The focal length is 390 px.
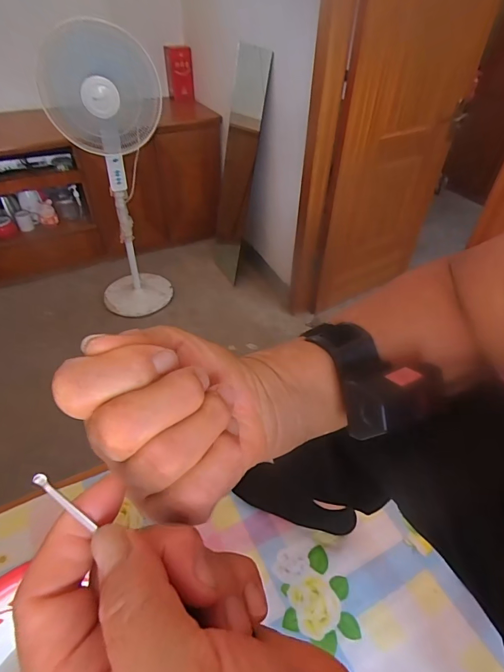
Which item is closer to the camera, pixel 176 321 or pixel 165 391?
pixel 165 391

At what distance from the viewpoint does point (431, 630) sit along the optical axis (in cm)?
57.1

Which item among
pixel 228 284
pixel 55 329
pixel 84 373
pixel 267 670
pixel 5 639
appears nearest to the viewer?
pixel 267 670

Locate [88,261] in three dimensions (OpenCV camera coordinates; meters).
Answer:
(-0.925, -0.418, 2.180)

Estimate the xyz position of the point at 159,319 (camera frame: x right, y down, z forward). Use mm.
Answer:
(-496, -87, 2070)

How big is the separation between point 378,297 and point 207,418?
18.2 cm

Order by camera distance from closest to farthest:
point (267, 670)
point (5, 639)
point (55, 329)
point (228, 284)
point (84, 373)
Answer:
point (267, 670) < point (84, 373) < point (5, 639) < point (55, 329) < point (228, 284)

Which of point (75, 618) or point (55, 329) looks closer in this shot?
point (75, 618)

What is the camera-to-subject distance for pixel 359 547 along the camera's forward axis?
64.5 centimetres

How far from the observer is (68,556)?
0.13 metres

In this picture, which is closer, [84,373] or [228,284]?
[84,373]

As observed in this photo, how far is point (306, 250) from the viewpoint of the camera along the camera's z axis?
7.034ft

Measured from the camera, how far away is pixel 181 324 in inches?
83.96

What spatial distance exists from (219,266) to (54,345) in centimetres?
97.4

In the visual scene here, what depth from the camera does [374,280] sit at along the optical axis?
247.1cm

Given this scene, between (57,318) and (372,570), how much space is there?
1.91m

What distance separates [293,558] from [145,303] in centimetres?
169.7

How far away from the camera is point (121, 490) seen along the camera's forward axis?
14.9cm

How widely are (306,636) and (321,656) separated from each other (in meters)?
0.53

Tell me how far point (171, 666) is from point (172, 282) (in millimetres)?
2152

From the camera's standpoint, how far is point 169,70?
210.0 centimetres

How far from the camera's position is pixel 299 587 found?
0.60 metres

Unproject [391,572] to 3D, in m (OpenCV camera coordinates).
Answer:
(0.224, 0.381, 0.622)
